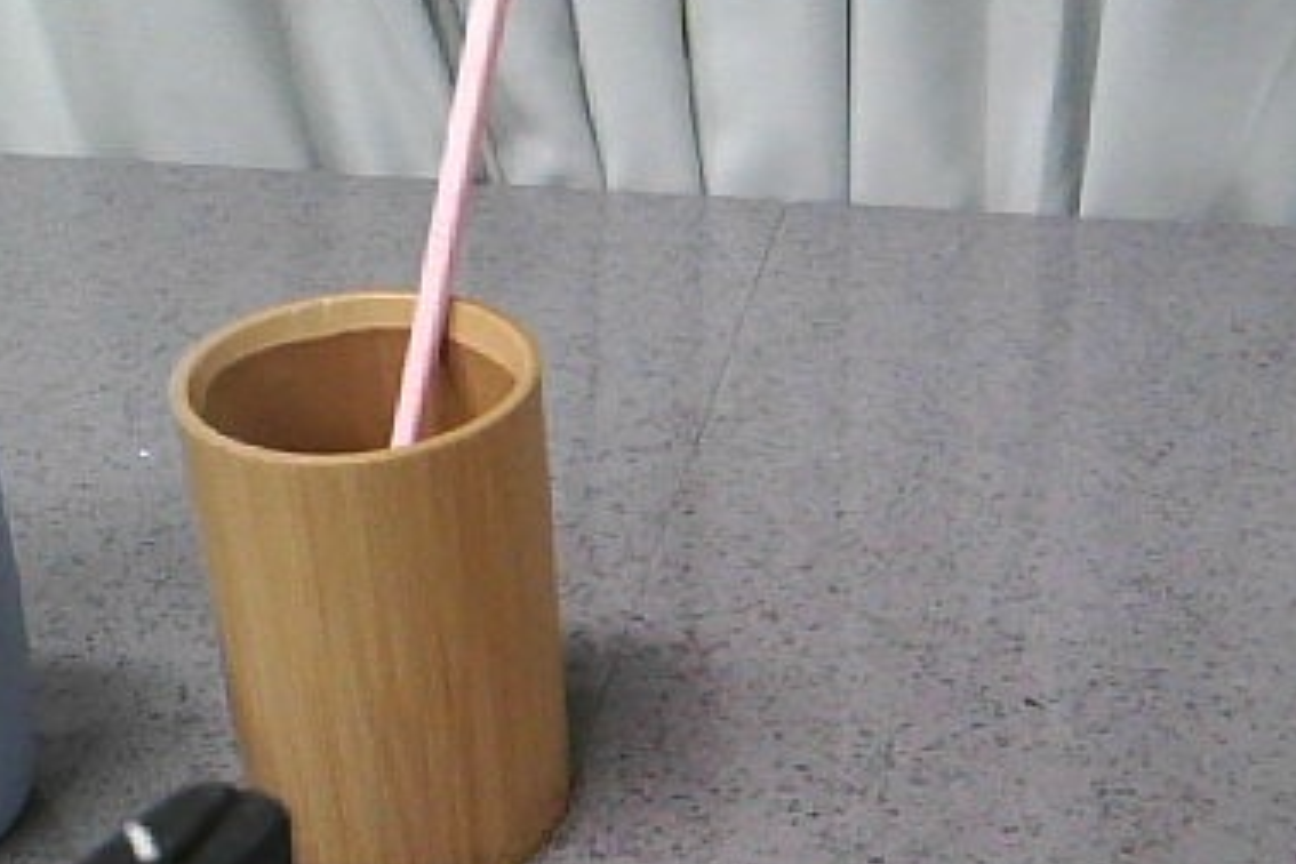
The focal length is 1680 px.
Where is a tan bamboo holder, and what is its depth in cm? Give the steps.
Position in the image: (382, 574)
Opposite edges: (222, 629), (552, 566)
Size in pixels = √((552 - 222)² + (629 - 566)²) = 336 px
Real size ≈ 7.6 cm
Distance = focal length · real size / size in pixels = 1680 · 7.6 / 336 = 38.0 cm
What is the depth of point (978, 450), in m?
0.608
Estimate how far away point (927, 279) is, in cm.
73.2
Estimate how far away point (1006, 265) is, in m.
0.747
